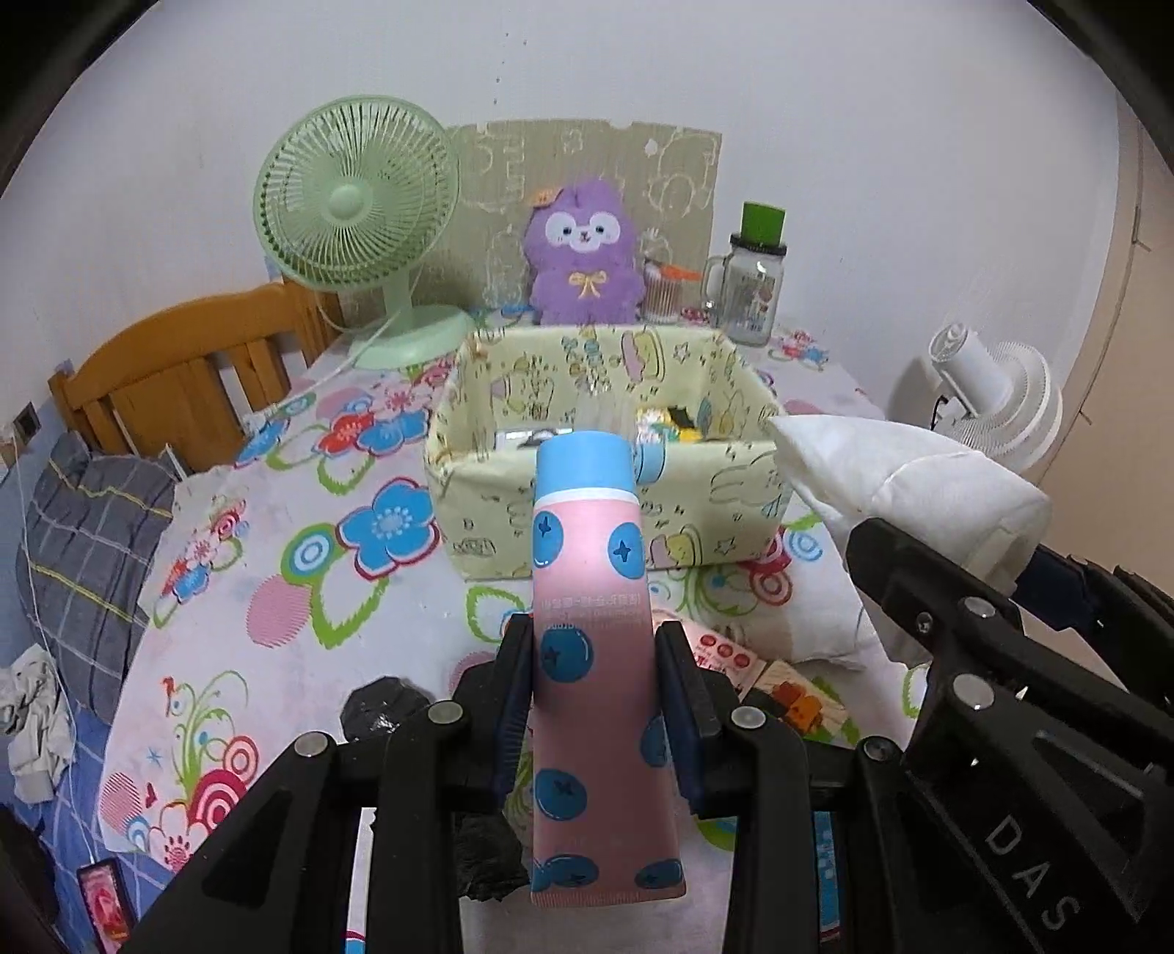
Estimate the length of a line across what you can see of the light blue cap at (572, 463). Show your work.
Actual span ≈ 2.6 cm
Edges: (536, 466), (632, 460)
Span in the image = √((632 - 536)² + (466 - 460)²) = 96 px
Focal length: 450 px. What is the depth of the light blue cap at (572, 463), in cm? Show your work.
Depth = focal length · actual span / span in the image = 450 · 2.6 / 96 = 12.2 cm
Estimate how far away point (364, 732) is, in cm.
17.2
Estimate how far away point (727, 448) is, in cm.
21.2
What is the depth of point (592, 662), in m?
0.101
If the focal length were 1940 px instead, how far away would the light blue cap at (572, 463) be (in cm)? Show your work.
Depth = focal length · actual span / span in the image = 1940 · 2.6 / 96 = 52.5 cm
